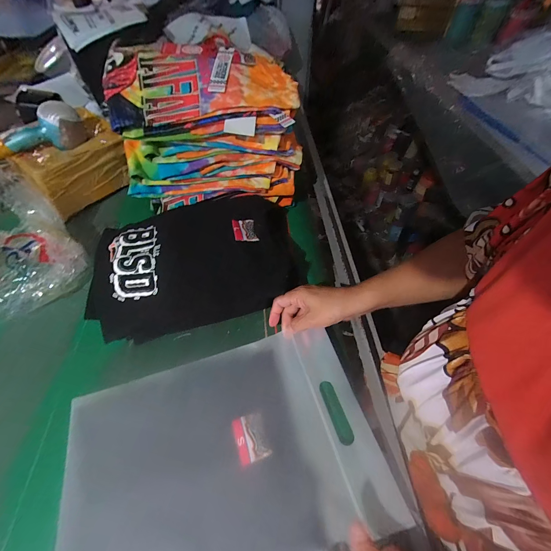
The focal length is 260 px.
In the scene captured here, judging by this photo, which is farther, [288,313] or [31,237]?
[31,237]

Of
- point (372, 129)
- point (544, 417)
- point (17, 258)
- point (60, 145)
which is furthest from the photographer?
point (372, 129)

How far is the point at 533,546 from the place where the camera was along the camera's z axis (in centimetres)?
18.2

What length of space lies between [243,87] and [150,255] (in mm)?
301

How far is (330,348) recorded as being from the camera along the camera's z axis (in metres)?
0.389

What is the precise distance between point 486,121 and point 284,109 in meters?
0.736

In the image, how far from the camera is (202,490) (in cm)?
29.1

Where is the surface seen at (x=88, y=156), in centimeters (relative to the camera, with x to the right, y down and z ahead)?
(-39.4, -25.1, 55.2)

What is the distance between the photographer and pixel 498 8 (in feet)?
3.549

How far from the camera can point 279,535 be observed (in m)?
0.273

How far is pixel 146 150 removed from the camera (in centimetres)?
44.8

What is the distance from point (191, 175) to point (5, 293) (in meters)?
0.376

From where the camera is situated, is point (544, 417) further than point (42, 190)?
No

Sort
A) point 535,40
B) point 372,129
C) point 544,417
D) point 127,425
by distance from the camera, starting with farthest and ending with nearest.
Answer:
point 372,129 > point 535,40 > point 127,425 > point 544,417

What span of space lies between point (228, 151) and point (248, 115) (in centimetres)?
7.0

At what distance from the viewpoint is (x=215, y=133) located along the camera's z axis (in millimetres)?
422

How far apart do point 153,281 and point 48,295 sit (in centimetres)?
22.5

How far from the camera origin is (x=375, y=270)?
5.443 ft

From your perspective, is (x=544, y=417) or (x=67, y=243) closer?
(x=544, y=417)

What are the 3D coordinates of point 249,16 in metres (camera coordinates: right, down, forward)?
(-0.104, -1.031, 1.038)

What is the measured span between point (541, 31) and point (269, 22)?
3.481 ft

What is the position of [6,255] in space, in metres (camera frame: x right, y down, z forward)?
(-0.492, -0.037, 0.478)

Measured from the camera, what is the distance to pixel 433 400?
0.833 feet
